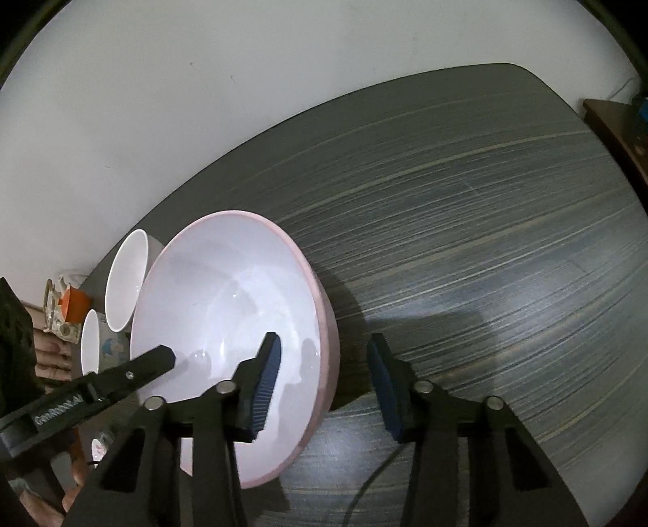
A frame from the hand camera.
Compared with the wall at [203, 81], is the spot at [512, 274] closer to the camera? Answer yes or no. yes
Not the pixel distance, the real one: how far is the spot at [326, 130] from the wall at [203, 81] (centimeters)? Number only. 15.8
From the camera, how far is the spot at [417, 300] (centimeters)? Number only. 15.3
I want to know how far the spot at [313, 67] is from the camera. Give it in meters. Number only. 0.212
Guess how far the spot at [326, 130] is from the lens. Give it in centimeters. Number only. 22.9
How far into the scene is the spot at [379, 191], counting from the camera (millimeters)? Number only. 186
